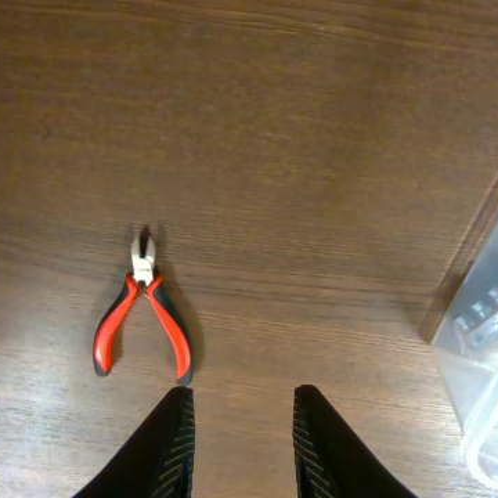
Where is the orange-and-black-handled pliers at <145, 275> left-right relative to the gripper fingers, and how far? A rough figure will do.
66 mm left
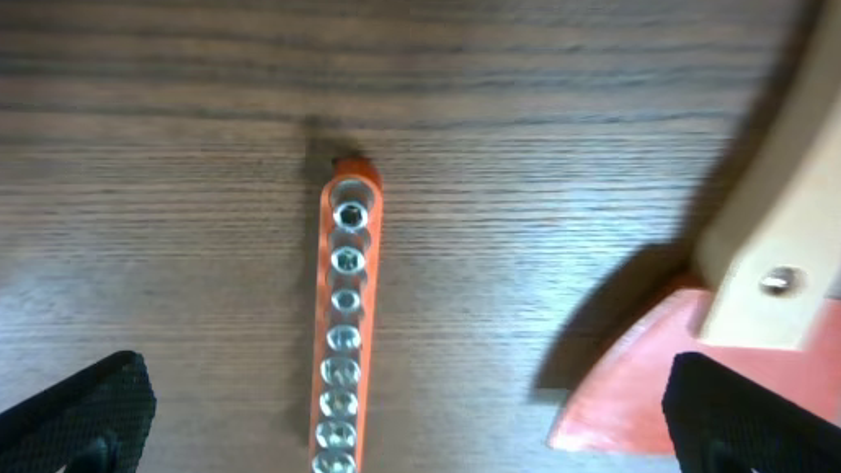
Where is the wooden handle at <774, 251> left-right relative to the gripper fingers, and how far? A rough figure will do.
101 mm right
